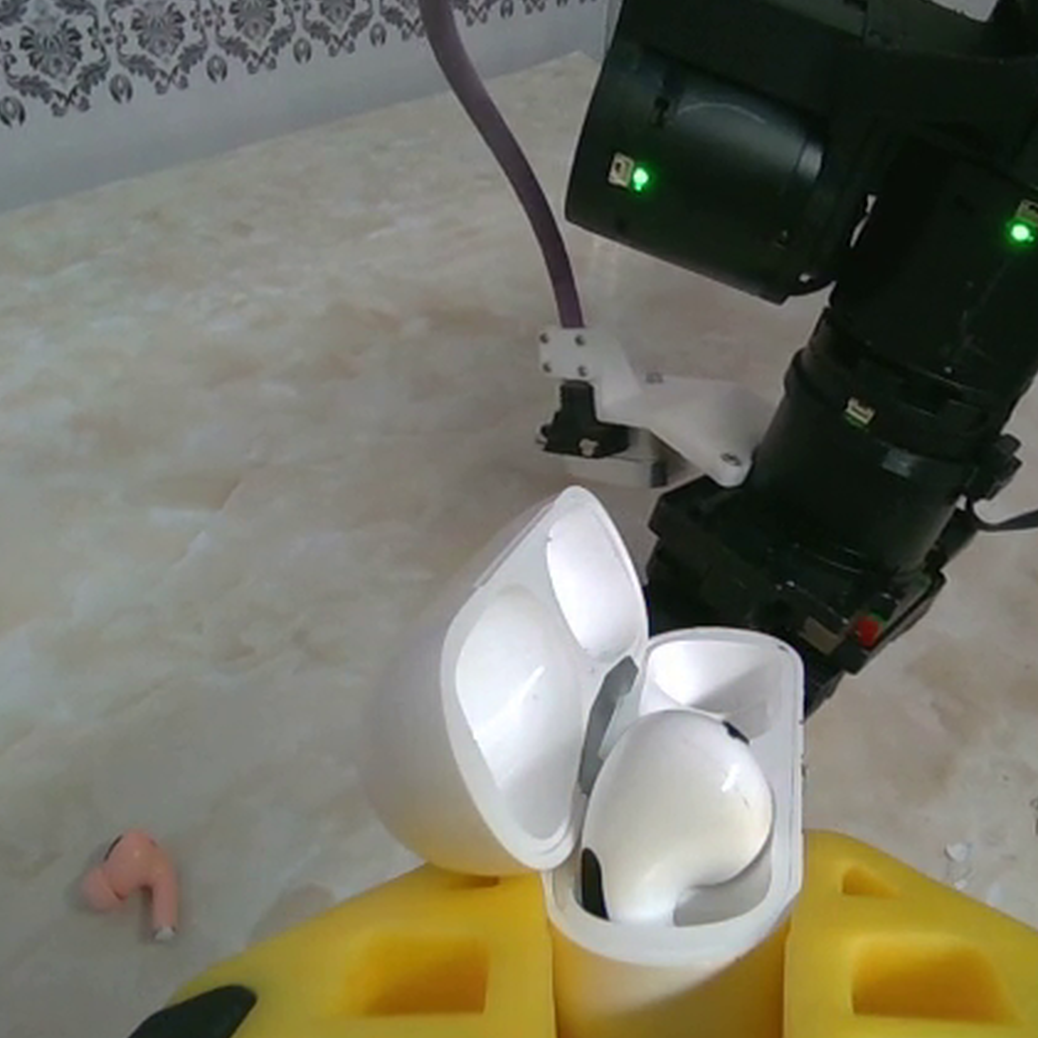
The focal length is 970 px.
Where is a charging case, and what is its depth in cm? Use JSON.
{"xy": [528, 664], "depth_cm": 8.6}
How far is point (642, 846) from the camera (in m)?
0.074
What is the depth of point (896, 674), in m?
0.374
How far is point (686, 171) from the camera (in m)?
0.213
